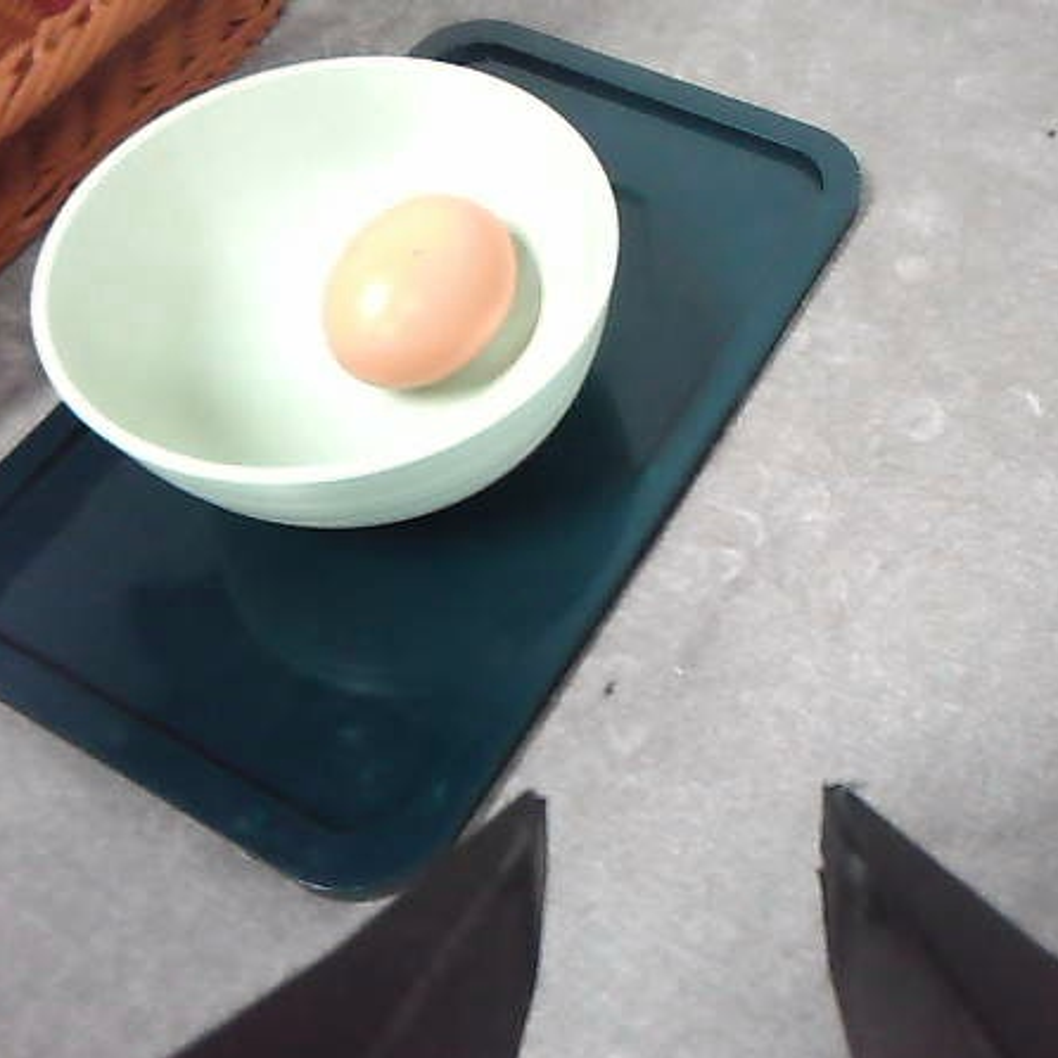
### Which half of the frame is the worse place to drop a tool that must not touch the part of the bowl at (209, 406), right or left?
left

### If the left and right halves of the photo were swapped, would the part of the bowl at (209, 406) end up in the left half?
no

